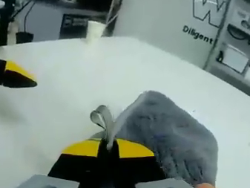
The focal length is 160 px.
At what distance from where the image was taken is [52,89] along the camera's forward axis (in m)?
0.282

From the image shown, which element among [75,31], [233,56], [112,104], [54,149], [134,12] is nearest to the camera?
[54,149]

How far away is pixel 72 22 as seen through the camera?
6.461 feet

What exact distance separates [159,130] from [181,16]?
257.9 centimetres

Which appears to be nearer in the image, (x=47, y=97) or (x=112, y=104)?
(x=47, y=97)

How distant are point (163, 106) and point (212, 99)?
381mm

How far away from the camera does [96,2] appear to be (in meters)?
3.048

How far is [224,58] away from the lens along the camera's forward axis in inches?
72.29

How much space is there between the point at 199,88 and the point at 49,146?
0.534 m

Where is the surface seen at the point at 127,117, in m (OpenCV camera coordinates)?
(0.003, 0.030, 0.196)

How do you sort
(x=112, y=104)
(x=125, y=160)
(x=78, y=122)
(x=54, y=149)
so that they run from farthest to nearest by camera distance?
(x=112, y=104), (x=78, y=122), (x=54, y=149), (x=125, y=160)

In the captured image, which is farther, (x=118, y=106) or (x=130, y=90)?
(x=130, y=90)

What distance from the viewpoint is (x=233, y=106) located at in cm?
51.6

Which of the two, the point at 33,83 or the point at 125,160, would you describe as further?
the point at 33,83

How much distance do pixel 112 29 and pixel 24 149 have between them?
284.3cm

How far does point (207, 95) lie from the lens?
1.714ft

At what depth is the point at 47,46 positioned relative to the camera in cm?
44.2

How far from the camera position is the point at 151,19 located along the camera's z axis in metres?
2.407

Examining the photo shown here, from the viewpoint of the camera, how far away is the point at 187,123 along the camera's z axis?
0.221m

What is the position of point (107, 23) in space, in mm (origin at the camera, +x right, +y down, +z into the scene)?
(-279, -1220, 2517)

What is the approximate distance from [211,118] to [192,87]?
0.184 m

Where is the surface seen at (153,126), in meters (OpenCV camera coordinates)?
(0.036, 0.041, 0.192)

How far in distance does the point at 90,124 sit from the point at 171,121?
12.4cm
